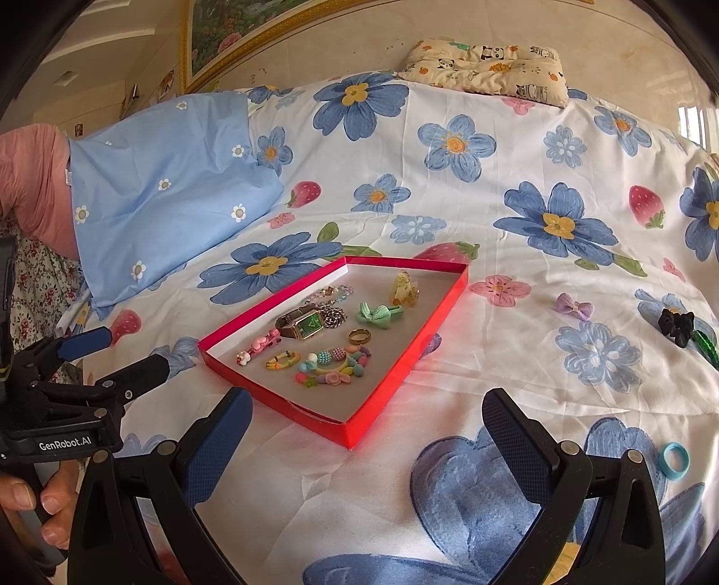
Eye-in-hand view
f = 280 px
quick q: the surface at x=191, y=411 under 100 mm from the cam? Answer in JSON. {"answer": false}
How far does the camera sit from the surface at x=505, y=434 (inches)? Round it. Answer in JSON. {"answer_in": 3}
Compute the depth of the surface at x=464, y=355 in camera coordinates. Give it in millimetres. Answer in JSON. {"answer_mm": 238}
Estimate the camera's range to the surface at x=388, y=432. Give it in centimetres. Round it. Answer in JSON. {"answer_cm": 17}
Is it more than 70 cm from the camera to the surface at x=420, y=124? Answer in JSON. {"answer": false}
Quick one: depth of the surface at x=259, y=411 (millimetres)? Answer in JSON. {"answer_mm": 194}
